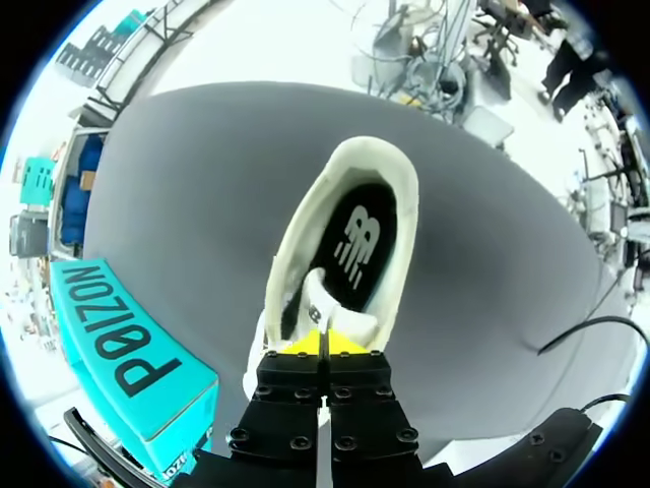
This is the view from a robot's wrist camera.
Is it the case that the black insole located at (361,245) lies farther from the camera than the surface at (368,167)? Yep
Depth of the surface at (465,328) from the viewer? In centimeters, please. 19 cm
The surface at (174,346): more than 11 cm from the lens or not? Yep
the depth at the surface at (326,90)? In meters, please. 0.20 m
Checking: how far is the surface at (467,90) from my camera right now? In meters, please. 0.60 m
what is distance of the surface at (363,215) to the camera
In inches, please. 6 in
